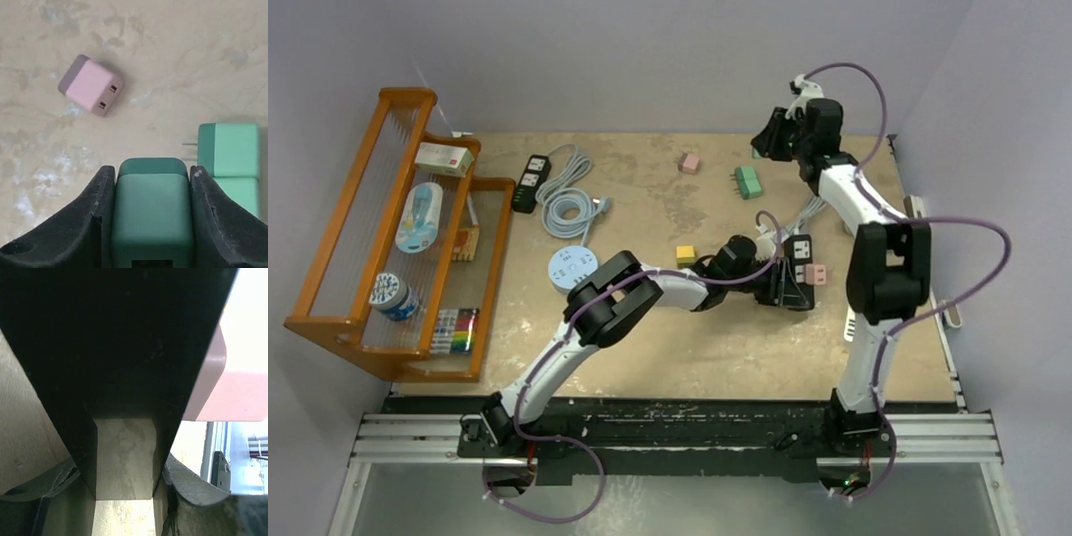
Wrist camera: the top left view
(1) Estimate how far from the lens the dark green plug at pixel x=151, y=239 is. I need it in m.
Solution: Depth: 0.104m.
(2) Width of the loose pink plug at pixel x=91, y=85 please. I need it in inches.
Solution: Best guess: 2.0in.
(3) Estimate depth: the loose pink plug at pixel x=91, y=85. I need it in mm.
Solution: That's 342mm.
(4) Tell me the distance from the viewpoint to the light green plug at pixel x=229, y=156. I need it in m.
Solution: It's roughly 0.284m from the lens.
